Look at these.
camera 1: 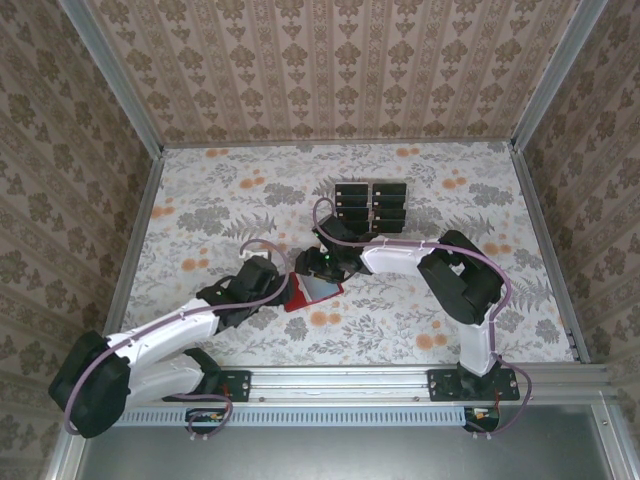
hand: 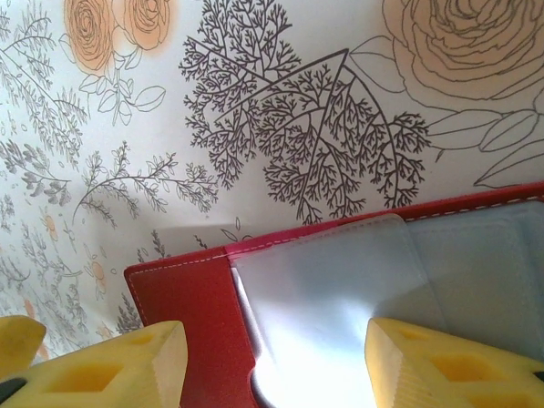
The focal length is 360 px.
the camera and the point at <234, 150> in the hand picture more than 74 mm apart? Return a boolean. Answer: true
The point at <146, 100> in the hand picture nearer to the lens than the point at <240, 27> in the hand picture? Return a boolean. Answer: false
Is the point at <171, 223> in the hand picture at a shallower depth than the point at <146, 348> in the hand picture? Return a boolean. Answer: false
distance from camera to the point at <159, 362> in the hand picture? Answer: It's 73 mm away.
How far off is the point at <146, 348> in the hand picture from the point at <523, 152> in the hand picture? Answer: About 86 mm apart.
